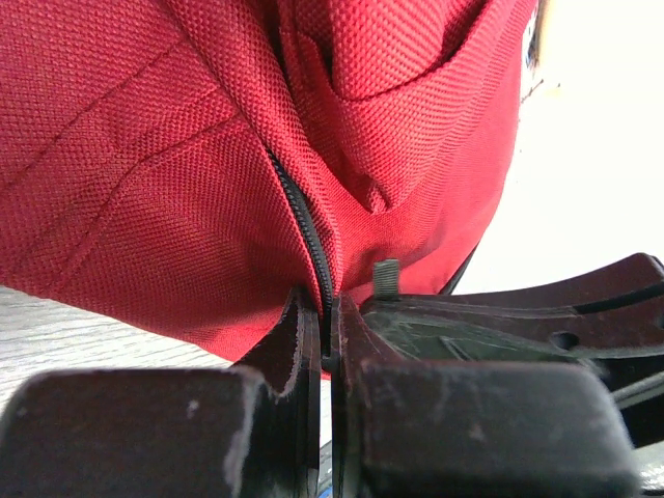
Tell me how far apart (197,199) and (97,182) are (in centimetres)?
2.8

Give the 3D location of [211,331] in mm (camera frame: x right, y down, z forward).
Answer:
(-47, 31, 158)

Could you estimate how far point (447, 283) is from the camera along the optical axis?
0.870 ft

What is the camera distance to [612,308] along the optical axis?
15.7 cm

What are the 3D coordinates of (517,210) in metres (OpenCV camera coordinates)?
(0.333, -0.074, 0.734)

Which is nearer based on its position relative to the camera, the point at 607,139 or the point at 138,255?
the point at 138,255

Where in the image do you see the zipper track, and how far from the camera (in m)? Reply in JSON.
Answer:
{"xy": [304, 223], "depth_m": 0.129}

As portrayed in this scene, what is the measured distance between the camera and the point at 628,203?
0.65m

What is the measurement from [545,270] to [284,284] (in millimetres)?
686

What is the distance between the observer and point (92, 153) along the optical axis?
0.364 feet

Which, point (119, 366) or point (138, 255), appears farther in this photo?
point (119, 366)

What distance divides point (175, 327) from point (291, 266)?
0.05 metres

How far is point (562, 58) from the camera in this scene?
0.58 meters

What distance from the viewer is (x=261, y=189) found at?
0.12 metres

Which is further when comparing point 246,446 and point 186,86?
point 186,86

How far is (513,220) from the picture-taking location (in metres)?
0.74

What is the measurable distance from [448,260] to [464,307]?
0.291 ft

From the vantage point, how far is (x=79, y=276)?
0.12 meters
